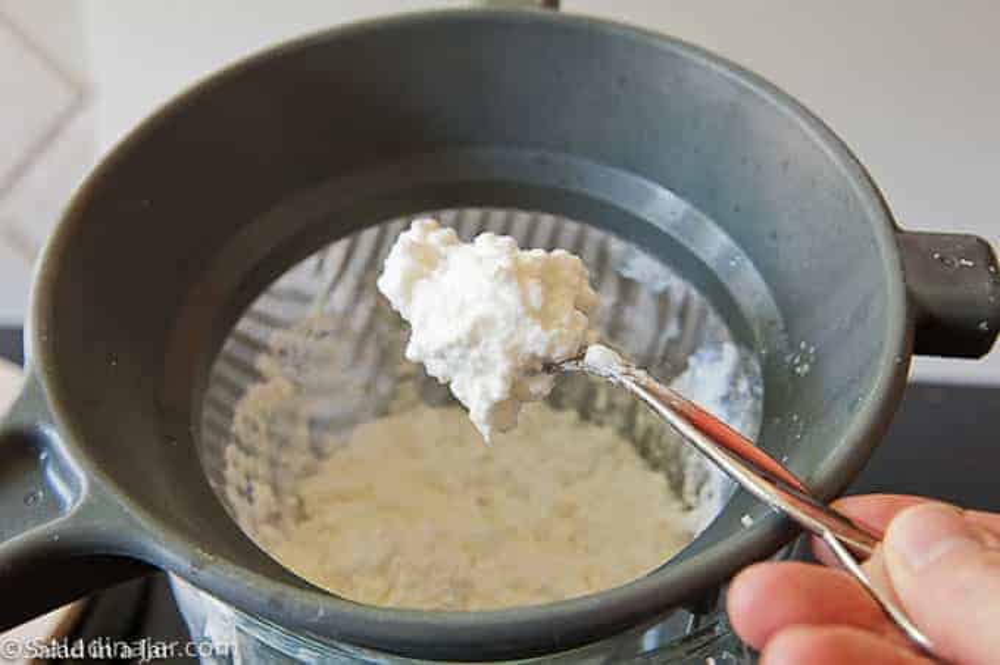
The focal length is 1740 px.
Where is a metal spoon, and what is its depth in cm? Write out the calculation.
Location: (749, 471)
Edge pixels: (590, 347), (931, 645)
Size in the image = sqrt((931 - 590)**2 + (645 - 347)**2) = 453 px
Physical size ~ 9.0 cm
Depth = focal length * physical size / size in the image = 1740 * 9.0 / 453 = 34.6 cm
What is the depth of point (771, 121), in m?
0.406
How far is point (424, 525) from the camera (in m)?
0.467
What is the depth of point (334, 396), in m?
0.482
